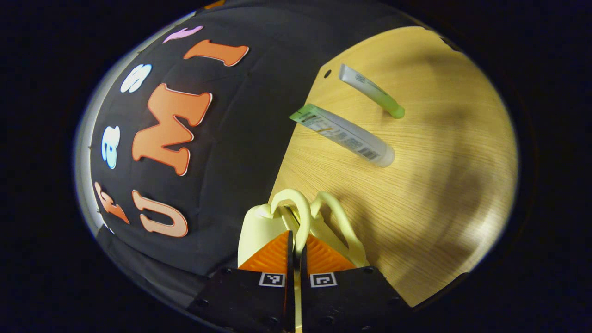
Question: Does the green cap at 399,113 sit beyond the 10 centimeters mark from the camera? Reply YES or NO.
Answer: YES

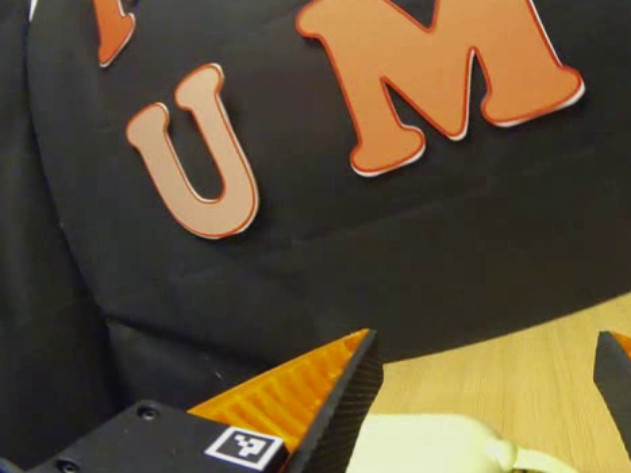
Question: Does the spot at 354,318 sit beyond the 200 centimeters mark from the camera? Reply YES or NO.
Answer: NO

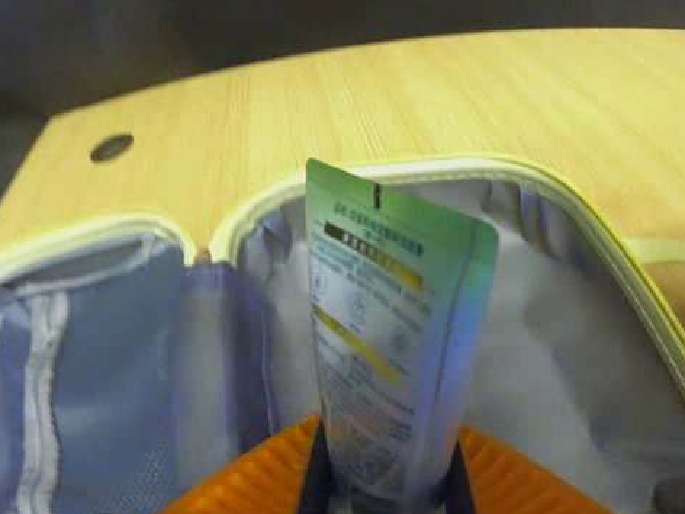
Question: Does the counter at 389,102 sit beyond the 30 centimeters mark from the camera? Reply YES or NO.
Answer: YES

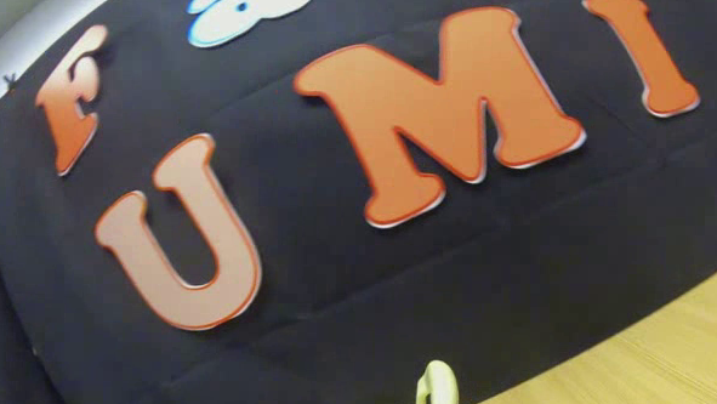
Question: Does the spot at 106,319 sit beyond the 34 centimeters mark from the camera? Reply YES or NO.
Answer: YES

